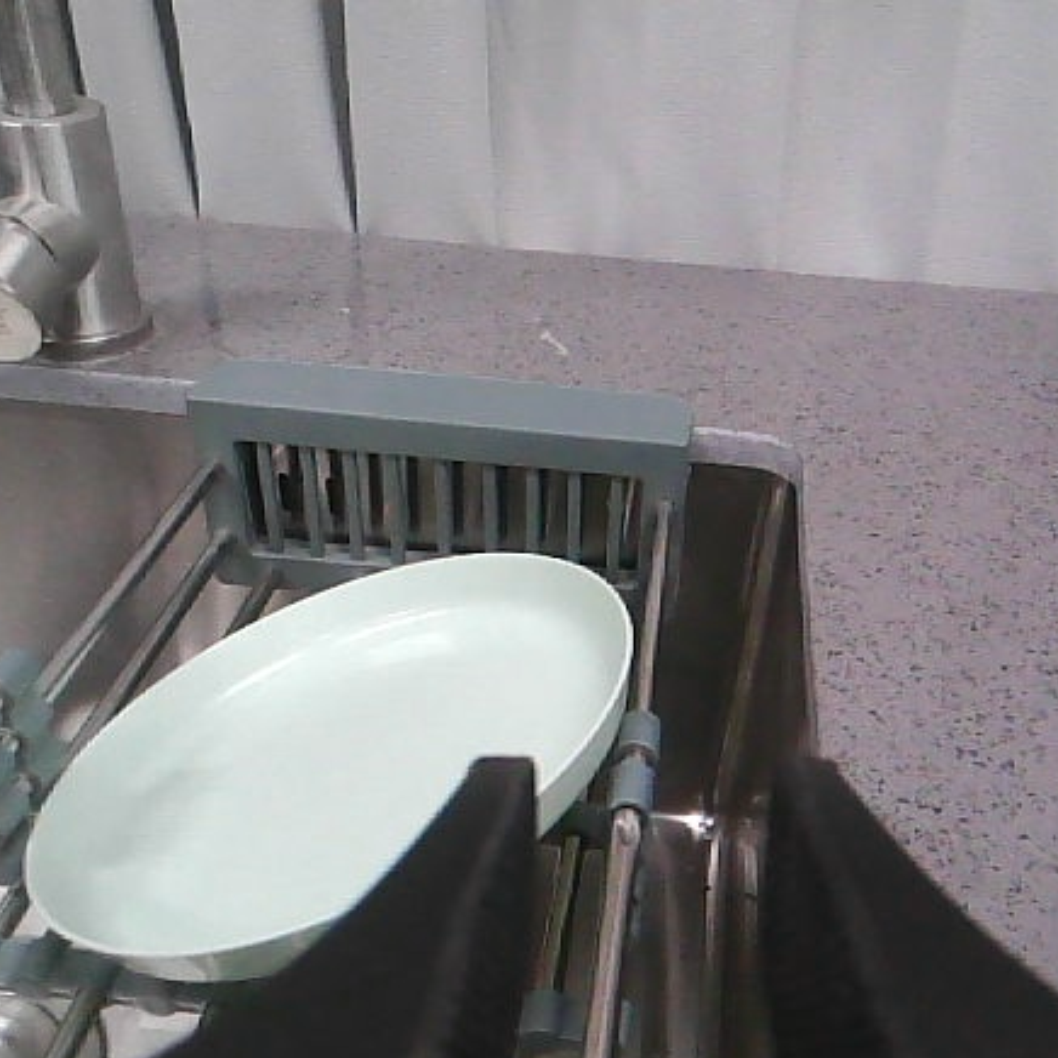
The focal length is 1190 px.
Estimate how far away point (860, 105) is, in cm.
59.0
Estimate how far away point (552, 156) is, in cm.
60.9
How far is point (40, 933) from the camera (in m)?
0.326
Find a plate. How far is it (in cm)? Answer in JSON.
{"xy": [348, 741], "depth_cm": 38.8}
